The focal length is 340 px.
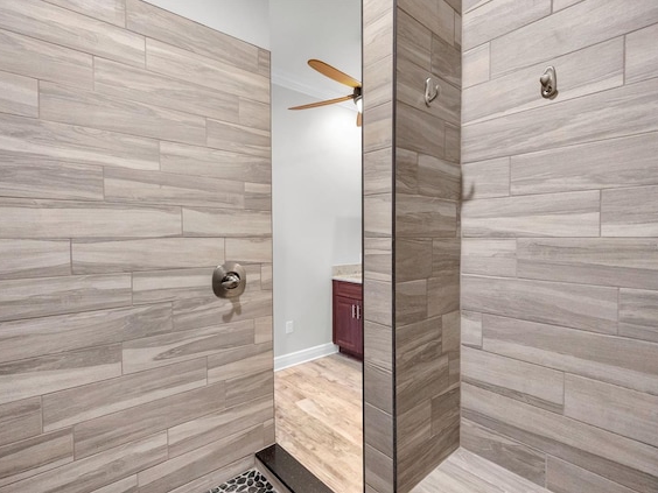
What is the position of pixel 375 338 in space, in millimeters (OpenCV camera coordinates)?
(155, 312, 1152)

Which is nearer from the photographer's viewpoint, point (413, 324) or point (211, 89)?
point (413, 324)

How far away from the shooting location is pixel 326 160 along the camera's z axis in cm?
324

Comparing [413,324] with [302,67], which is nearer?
[413,324]

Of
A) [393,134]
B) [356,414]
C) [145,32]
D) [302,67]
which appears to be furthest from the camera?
[302,67]

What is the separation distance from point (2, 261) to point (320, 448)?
156cm

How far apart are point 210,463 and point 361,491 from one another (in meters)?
0.67

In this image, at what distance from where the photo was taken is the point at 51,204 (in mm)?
1115

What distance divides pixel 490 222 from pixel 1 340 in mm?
1733

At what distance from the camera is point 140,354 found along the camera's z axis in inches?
51.6

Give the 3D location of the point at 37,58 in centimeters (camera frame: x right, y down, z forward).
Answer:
(-95, -62, 108)

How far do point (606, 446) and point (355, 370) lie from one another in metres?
1.90

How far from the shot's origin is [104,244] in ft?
4.00

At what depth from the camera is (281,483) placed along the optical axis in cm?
148

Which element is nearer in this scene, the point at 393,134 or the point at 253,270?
the point at 393,134

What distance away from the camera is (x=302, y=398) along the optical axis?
7.63 ft

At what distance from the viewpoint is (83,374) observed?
3.89 ft

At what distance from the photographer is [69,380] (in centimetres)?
116

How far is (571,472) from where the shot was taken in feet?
3.85

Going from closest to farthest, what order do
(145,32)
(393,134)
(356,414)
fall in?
(393,134)
(145,32)
(356,414)

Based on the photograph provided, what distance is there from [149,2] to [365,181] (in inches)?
43.8

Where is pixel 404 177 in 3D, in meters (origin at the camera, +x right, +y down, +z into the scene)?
(0.25, -0.23, 1.12)

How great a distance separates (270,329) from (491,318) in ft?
3.34
